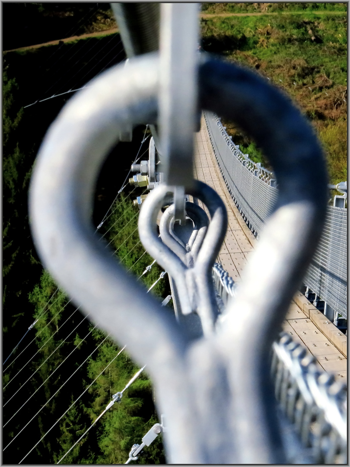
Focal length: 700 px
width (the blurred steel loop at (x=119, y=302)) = 9 cm
